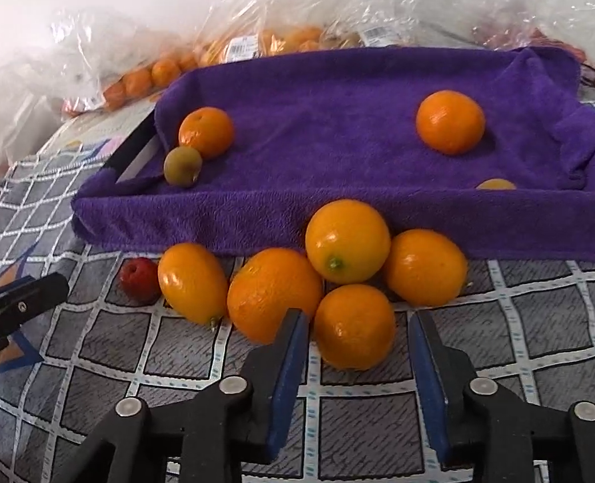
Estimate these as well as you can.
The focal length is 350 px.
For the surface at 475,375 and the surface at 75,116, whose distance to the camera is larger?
Probably the surface at 75,116.
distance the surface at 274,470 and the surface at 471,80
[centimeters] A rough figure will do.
About 31 centimeters.
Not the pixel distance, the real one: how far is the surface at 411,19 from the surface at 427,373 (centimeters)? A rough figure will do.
The distance is about 34 centimeters.
